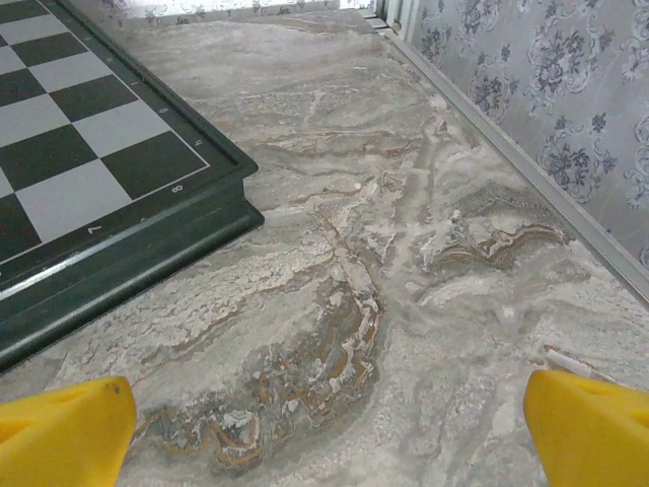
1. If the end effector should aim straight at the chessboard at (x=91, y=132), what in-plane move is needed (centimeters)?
12.8 cm left / 3.6 cm up.
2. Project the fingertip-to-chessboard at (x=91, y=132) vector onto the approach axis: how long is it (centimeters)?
Approx. 15.0 cm.
